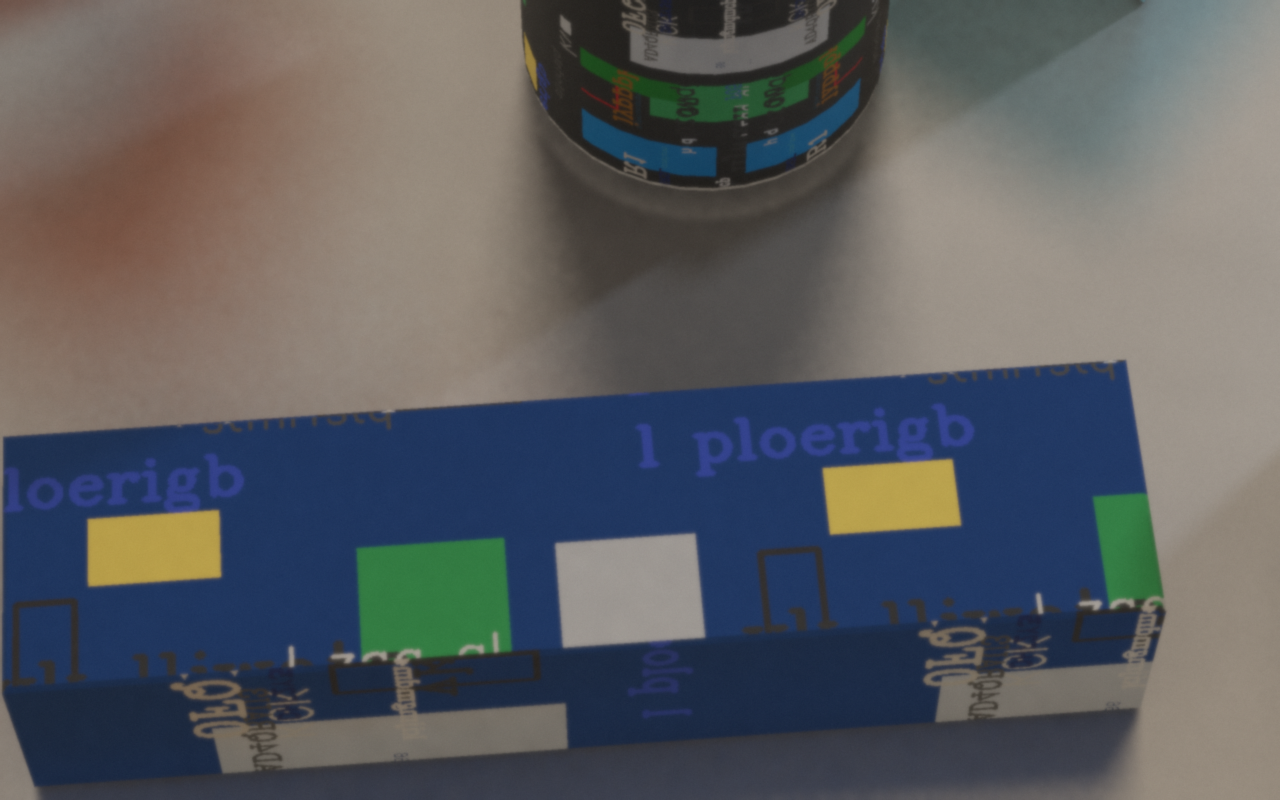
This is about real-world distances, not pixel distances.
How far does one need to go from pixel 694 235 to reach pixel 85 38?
0.12m

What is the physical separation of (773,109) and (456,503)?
0.323ft

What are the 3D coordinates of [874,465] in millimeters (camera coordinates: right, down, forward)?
(38, 11, 621)

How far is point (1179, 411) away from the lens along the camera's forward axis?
2.194 ft

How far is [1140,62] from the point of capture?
2.311 feet

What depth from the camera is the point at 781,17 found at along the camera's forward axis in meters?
0.64

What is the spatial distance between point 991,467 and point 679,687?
6.2 centimetres

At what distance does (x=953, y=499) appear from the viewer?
0.62m

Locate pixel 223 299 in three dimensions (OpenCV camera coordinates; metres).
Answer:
(-0.074, -0.018, 0.680)

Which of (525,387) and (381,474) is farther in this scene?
(525,387)

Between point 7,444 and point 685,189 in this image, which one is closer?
point 7,444

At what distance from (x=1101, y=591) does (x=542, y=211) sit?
13.7 cm

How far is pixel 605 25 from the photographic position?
65.0cm

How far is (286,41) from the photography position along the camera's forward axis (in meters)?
0.71

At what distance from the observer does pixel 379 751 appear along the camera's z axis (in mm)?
632

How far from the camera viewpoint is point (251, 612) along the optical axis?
1.995 feet

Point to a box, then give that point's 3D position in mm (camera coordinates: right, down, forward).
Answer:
(576,572), at (-10, 27, 611)
